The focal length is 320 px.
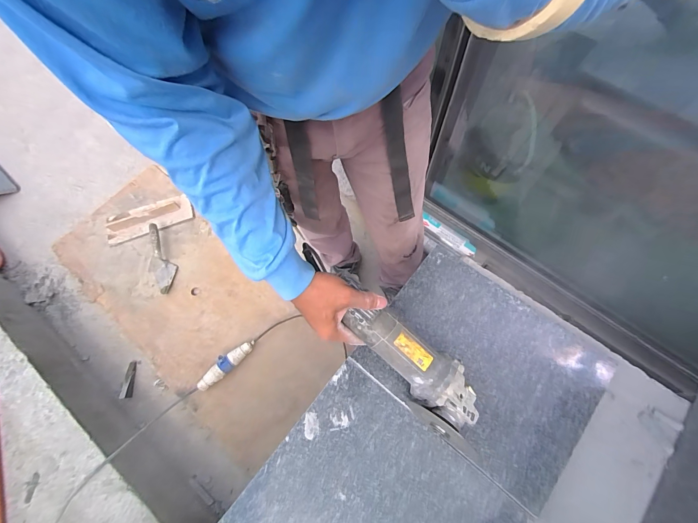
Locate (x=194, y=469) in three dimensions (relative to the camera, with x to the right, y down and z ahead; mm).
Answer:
(-490, 660, 1031)

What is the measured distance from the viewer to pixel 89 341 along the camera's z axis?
1209 millimetres

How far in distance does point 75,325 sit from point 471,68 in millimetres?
1534

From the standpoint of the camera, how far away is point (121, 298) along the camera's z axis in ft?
4.05

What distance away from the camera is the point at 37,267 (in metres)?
1.31

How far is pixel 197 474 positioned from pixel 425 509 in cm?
88.8

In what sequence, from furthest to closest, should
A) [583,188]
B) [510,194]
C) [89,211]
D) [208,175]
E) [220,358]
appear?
[89,211]
[220,358]
[510,194]
[583,188]
[208,175]

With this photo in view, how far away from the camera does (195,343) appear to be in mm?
1140

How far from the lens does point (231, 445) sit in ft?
3.36

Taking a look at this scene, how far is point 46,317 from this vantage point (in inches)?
49.06

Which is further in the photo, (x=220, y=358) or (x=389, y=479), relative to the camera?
(x=220, y=358)

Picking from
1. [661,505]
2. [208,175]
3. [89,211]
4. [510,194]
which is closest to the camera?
[208,175]

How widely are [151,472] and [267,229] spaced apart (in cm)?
98.8

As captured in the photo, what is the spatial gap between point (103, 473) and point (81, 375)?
41.1 cm

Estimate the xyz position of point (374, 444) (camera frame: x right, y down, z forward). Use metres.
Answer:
(0.037, 0.268, 0.476)

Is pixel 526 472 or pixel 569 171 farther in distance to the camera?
pixel 569 171

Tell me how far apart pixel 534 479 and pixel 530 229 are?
0.62 m

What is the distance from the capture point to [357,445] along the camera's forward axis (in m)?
0.48

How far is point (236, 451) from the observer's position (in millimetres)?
1016

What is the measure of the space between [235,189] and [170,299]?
1060 mm

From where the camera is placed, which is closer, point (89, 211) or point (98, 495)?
point (98, 495)

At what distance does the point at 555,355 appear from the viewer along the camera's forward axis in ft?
1.66

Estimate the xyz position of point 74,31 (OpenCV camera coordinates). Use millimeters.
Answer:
(-176, -147, 208)
